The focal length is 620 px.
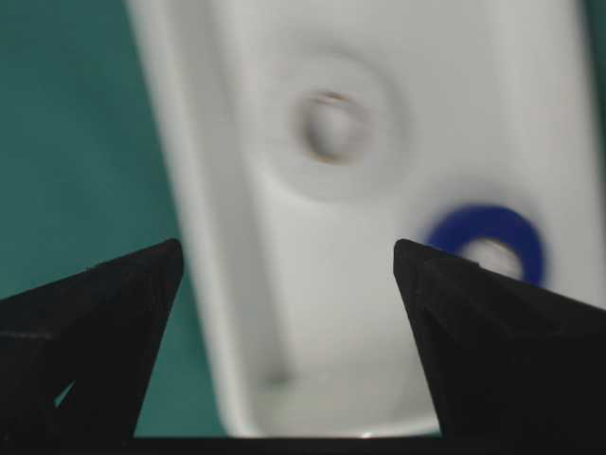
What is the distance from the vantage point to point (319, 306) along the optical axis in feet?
1.14

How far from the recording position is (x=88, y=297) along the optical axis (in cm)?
10.8

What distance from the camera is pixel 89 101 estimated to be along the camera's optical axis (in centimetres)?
30.8

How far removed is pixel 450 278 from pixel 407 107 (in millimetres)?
245

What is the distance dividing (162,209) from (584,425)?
26.9cm

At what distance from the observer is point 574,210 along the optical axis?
0.34 metres

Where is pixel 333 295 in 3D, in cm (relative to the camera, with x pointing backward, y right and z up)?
(-34.9, 2.0, -3.2)

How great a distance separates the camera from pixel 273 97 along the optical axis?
31.4 cm

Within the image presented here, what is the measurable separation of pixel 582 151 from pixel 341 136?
130 mm

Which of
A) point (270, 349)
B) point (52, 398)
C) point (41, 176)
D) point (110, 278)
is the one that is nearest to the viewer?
point (52, 398)

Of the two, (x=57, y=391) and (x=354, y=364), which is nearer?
(x=57, y=391)

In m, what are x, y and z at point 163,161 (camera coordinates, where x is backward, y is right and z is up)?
(-0.320, -0.070, 0.040)

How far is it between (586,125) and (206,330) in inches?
9.08

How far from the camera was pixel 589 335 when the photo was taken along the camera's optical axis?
8.9 centimetres

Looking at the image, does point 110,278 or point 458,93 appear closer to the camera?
point 110,278

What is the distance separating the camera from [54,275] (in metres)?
0.31

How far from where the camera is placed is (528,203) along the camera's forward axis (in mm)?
365

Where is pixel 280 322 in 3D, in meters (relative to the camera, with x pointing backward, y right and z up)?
(-0.343, -0.010, -0.047)

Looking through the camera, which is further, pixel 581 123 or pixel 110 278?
pixel 581 123

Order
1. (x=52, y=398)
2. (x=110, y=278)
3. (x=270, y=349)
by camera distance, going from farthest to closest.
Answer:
(x=270, y=349)
(x=110, y=278)
(x=52, y=398)

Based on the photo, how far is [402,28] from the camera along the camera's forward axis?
343 millimetres

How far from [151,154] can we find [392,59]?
0.14 meters

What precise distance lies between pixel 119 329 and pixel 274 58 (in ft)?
0.78
